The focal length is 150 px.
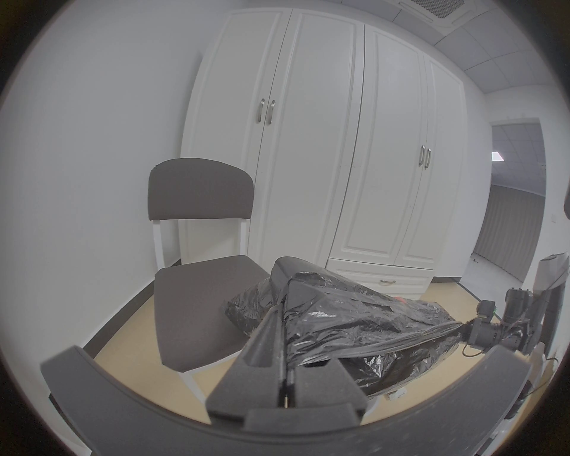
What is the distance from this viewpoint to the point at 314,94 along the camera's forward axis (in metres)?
0.52

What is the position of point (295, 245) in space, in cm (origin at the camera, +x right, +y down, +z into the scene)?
(5.0, 8.1, 72.9)

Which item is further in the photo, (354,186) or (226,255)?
(226,255)

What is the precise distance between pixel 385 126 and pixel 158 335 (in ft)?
3.44

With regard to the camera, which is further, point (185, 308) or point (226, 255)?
point (226, 255)

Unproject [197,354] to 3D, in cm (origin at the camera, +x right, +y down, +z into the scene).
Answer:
(-16.8, 24.2, 21.8)

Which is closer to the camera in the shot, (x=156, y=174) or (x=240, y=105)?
(x=156, y=174)

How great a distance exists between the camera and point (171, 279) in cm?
39.8

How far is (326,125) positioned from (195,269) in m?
0.76

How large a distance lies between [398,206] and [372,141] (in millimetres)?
341

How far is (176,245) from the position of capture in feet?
2.51

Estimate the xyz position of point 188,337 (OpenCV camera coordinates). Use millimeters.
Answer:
(-199, 223, 244)

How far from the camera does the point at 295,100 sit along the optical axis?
1.757ft

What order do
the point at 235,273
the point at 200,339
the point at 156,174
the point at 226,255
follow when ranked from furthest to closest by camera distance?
the point at 226,255 > the point at 235,273 > the point at 156,174 > the point at 200,339

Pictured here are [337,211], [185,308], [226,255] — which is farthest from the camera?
[226,255]

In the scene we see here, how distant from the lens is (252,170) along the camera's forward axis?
0.63 meters

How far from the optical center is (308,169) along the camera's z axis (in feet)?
2.05

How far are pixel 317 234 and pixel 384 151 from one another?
505 mm

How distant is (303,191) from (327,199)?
4.45 inches

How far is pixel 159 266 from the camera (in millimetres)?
435

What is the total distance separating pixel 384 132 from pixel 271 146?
522mm

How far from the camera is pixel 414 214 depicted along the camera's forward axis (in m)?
0.66

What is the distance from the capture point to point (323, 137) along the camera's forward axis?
0.58 meters
